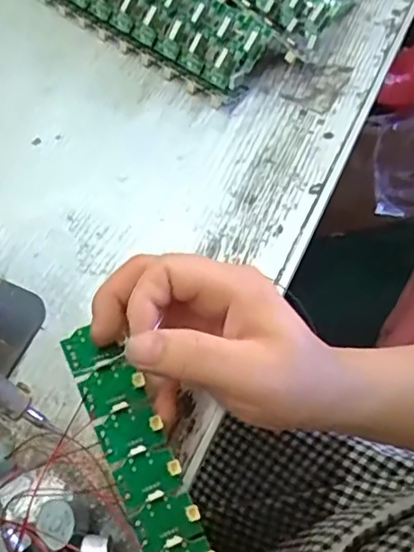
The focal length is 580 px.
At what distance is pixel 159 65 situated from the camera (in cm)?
44.1

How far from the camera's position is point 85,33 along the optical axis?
0.465 m

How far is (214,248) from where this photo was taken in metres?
0.366

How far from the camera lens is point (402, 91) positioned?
1.055 metres

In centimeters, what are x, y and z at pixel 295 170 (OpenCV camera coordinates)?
(5.7, -6.8, 39.9)

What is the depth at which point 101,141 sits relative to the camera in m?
0.409

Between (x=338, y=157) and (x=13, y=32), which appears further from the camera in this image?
(x=13, y=32)

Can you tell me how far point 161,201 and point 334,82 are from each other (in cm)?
15.8

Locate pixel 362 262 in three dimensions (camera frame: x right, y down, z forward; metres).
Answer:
(0.347, -0.026, 1.350)

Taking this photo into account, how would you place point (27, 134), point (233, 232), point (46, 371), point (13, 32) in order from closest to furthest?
point (46, 371), point (233, 232), point (27, 134), point (13, 32)

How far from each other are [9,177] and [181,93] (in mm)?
136

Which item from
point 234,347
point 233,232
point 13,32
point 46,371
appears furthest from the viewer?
point 13,32

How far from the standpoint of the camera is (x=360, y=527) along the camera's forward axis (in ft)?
1.333

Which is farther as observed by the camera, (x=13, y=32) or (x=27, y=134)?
(x=13, y=32)

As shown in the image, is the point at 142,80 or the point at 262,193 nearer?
the point at 262,193

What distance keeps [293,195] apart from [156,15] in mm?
164

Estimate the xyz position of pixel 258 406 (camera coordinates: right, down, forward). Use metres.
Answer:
(0.022, 0.057, 0.249)

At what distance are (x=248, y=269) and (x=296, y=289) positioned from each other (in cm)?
115.8

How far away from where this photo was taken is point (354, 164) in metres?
1.014

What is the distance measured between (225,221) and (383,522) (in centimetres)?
23.3

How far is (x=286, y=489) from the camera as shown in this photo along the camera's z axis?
0.515 metres

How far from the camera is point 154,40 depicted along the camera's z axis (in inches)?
17.24

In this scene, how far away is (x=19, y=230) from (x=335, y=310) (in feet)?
3.800
